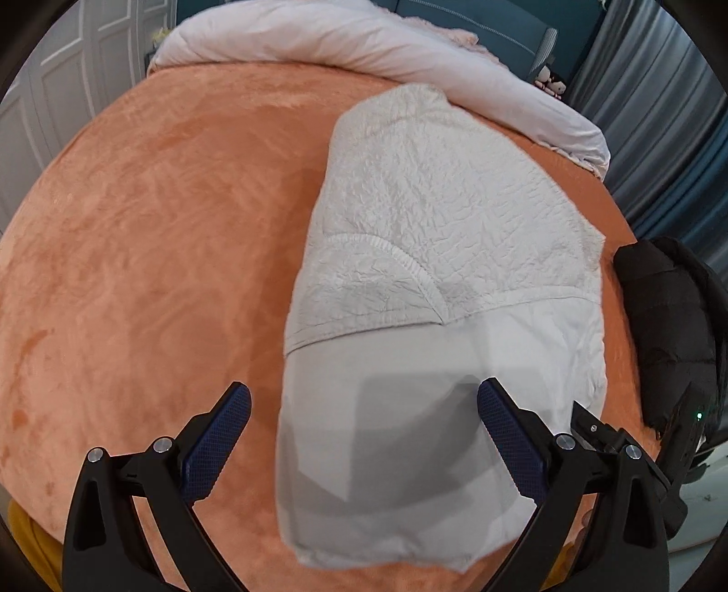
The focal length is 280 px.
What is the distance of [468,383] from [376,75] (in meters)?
0.831

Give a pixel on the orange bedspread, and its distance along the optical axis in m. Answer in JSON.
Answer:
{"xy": [150, 255], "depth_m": 0.225}

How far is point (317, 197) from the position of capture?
12.18 inches

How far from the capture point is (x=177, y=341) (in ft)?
0.650

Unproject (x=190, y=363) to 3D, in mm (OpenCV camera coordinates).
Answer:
(-144, 47, 194)

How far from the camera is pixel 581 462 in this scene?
0.166 ft

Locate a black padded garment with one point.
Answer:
(664, 327)

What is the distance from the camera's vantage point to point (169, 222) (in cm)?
24.8

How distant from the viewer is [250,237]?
10.36 inches

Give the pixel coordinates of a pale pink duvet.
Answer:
(364,46)

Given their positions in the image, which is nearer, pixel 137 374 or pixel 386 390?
pixel 386 390

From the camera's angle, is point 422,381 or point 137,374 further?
point 137,374

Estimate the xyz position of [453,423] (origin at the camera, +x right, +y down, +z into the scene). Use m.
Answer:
(0.037, 0.051, 0.110)

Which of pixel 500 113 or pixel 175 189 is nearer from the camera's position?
pixel 175 189

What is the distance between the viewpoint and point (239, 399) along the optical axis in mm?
99

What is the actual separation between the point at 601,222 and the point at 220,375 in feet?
2.928

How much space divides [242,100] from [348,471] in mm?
609

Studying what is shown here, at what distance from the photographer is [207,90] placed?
415 millimetres

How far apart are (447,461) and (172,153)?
1.574 ft

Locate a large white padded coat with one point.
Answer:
(432, 283)

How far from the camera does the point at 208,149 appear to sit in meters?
0.317
